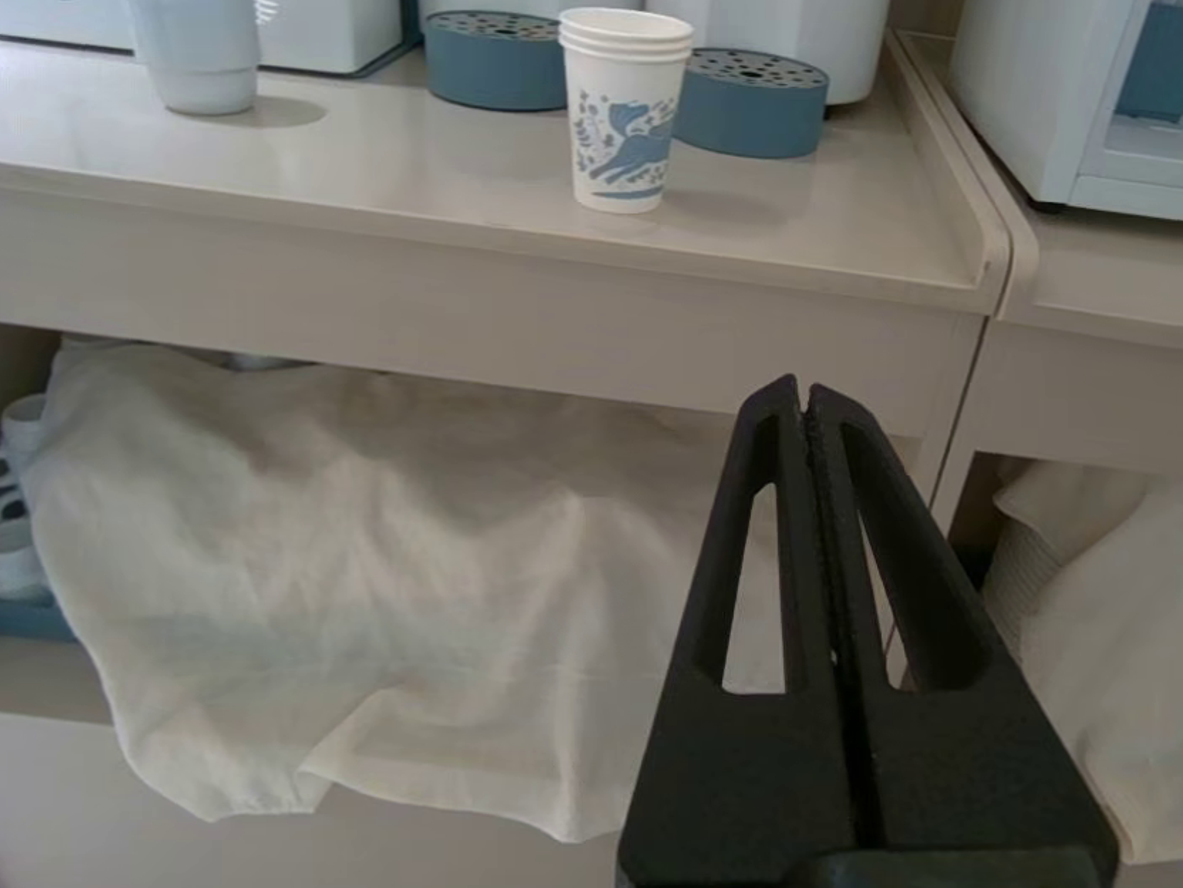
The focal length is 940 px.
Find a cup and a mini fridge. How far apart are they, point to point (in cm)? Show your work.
Cup: at (624, 110), depth ≈ 50.4 cm
Mini fridge: at (1062, 100), depth ≈ 58.5 cm
Offset across the image ≈ 26.8 cm
Depth offset = 58.5 - 50.4 = 8.1 cm
Total distance = sqrt(offset across the image^2 + depth offset^2) = sqrt(26.8^2 + 8.1^2) = 28.0 cm
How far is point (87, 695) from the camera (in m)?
0.801
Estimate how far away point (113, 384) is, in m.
0.827
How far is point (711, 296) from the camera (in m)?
0.526
